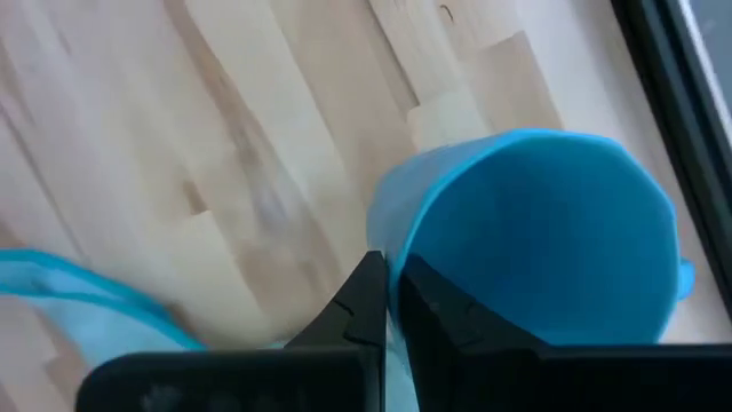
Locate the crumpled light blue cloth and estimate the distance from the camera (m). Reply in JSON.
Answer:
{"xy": [69, 291], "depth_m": 0.227}

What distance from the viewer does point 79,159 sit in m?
0.230

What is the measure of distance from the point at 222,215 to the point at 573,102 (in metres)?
0.232

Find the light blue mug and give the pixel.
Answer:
(538,230)

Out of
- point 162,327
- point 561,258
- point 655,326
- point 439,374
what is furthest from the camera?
point 162,327

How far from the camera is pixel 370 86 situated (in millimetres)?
230

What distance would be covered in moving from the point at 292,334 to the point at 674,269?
0.665 feet

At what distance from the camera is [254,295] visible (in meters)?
0.240

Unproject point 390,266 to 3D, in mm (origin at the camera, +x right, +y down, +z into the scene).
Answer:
(7, 16, 97)

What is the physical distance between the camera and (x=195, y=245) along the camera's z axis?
0.236 metres

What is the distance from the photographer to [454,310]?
2.83 inches

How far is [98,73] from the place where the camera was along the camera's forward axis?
22.6cm

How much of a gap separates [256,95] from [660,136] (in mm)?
257

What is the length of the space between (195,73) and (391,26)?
0.405 feet

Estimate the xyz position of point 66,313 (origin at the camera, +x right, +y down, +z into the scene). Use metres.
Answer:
(-0.181, 0.066, 0.225)

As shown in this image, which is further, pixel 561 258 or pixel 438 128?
pixel 438 128

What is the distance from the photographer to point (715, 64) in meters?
0.230

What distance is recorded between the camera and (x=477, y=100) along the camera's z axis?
23.1cm

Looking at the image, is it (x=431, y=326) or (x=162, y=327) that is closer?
(x=431, y=326)
